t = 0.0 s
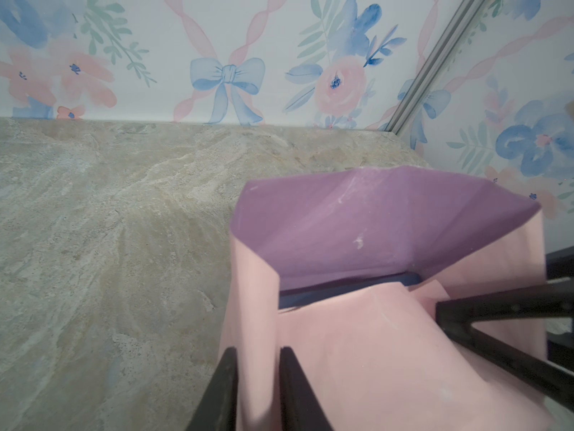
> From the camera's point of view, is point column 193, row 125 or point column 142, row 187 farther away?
point column 193, row 125
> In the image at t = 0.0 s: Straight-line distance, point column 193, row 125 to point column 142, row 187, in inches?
roughly 7.0 inches
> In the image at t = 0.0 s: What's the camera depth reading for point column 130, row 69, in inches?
roughly 14.3 inches
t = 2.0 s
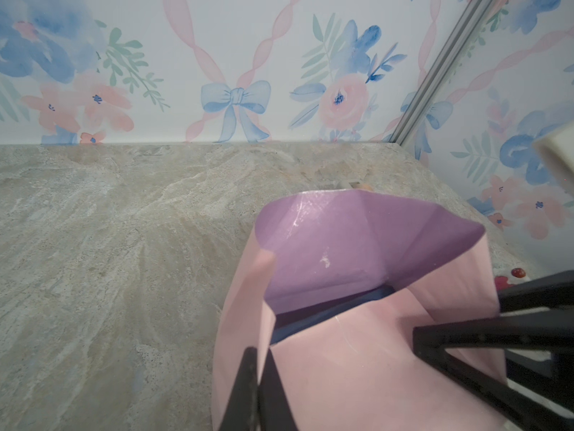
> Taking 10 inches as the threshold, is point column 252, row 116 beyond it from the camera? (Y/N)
Y
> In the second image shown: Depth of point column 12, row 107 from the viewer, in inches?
roughly 12.6 inches
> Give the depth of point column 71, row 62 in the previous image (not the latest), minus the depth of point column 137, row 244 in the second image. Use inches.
1.8 inches
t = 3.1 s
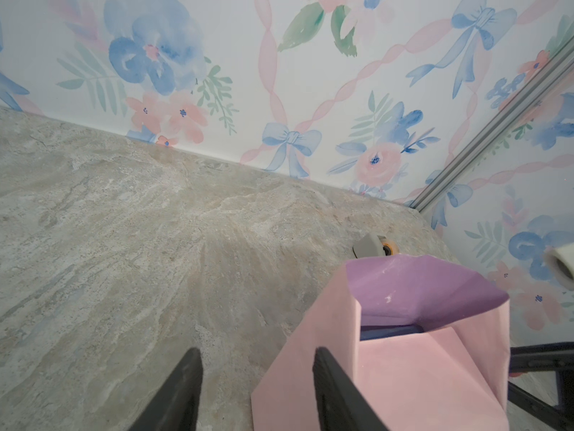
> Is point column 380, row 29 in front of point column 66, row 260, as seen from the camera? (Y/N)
N
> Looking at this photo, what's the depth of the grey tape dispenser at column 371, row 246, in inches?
roughly 18.2 inches
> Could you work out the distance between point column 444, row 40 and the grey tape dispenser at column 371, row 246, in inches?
roughly 16.5 inches
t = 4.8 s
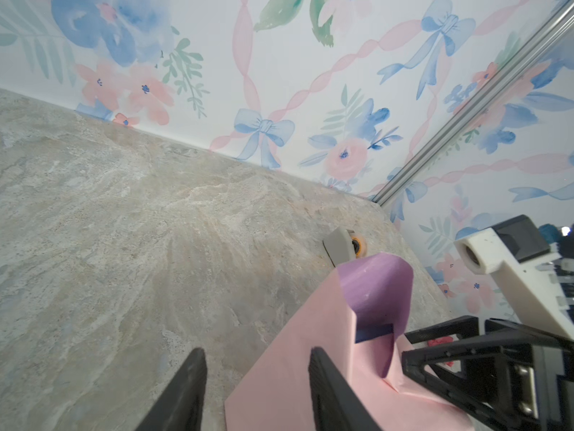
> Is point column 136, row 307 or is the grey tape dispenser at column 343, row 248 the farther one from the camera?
the grey tape dispenser at column 343, row 248
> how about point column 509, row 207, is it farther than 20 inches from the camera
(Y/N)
Y
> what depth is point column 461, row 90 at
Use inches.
roughly 26.7 inches
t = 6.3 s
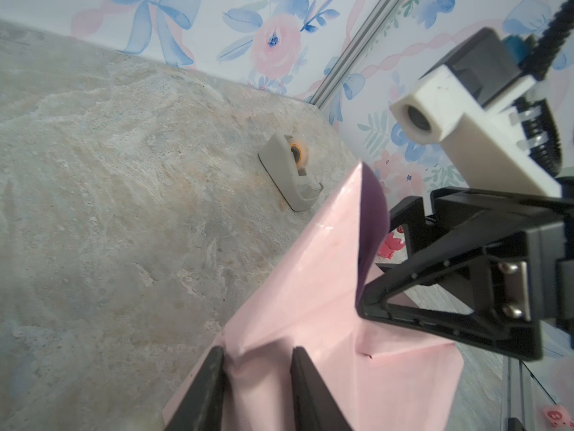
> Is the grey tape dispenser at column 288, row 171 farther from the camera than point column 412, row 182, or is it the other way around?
point column 412, row 182
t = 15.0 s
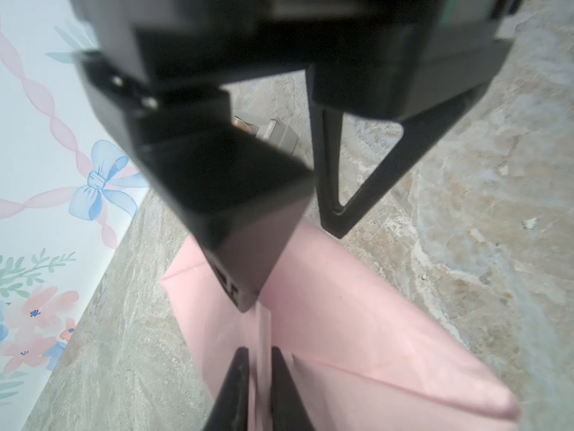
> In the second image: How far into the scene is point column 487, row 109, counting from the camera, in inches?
roughly 23.4 inches
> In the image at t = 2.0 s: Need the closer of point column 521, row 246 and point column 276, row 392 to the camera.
point column 276, row 392
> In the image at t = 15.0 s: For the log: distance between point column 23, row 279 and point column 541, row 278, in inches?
roughly 24.5 inches
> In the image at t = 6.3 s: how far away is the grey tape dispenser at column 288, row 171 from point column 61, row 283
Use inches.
roughly 11.4 inches
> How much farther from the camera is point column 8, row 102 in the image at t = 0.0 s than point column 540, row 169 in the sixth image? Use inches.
4.7 inches
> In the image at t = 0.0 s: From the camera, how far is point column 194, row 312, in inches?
roughly 8.8 inches
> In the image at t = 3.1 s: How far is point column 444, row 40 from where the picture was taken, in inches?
roughly 20.7 inches
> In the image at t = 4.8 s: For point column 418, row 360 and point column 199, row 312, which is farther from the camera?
point column 199, row 312
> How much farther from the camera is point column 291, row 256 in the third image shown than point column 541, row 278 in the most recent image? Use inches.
9.1 inches
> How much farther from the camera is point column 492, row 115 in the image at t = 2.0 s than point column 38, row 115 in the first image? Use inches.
9.7 inches
